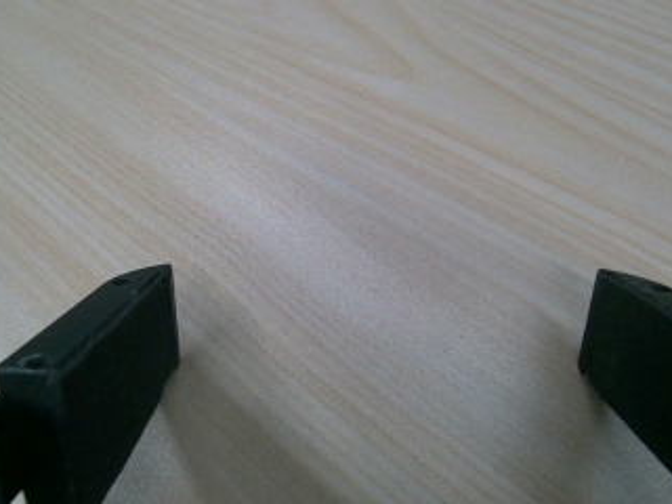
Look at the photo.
**Question:** What's farther from the viewpoint: point x=263, y=345 or point x=404, y=80?
**Answer:** The more distant is point x=404, y=80.

**Question:** Who is nearer to the camera, point x=267, y=93 or point x=658, y=288?
**Answer:** Point x=658, y=288.

**Question:** What is the depth value of point x=330, y=358? (Unit: inches) Roughly is fine.
**Answer:** 4 inches, roughly.

**Question:** For point x=456, y=36 and point x=307, y=446, whose distance to the camera is larger?
**Answer:** Point x=456, y=36 is the farther one.

**Question:** What is the direct line distance between point x=658, y=288 and point x=307, y=446? (Unit: inches) Roughly is fine.
**Answer:** About 3 inches, straight-line.

**Question:** How far from point x=404, y=80 is point x=456, y=36? (Unit: inches) Roughly is fine.
**Answer:** Roughly 1 inch.

